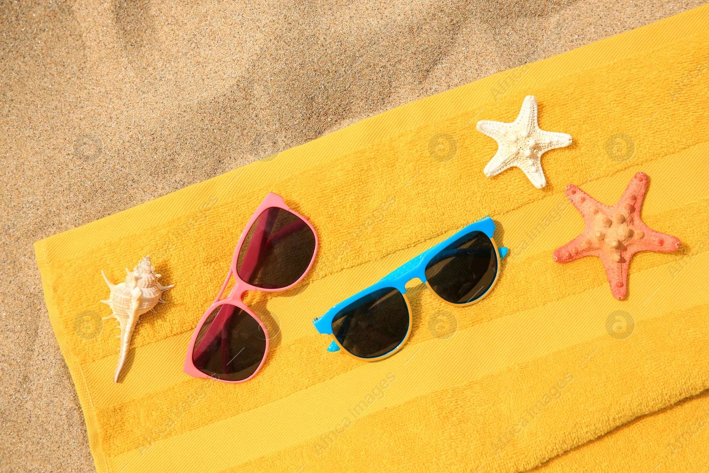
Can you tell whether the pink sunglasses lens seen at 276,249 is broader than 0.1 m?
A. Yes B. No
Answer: B
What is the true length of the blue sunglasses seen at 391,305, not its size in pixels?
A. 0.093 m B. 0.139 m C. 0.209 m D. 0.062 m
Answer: B
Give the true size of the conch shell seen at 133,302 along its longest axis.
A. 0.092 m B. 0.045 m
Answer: A
